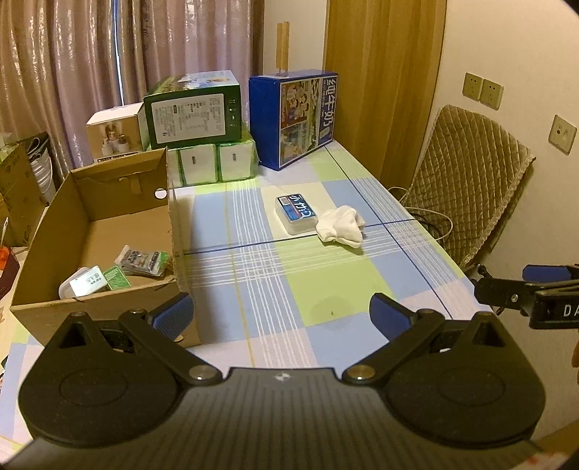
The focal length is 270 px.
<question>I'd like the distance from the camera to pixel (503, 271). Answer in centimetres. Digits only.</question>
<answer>69.9</answer>
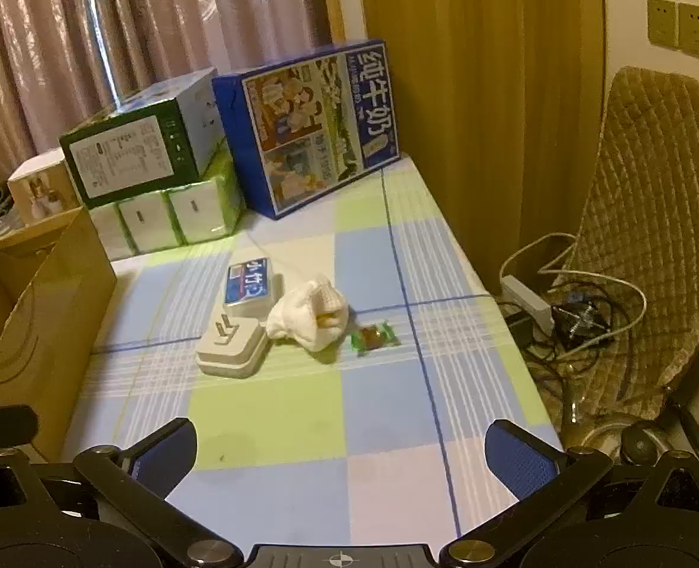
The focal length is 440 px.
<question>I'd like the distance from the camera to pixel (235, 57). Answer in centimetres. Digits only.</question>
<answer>137.9</answer>
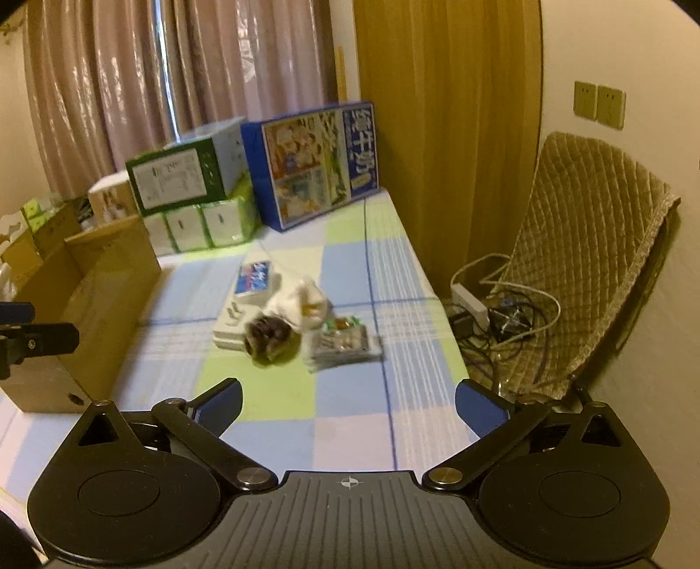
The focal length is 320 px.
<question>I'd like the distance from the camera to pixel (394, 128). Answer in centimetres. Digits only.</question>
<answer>70.7</answer>
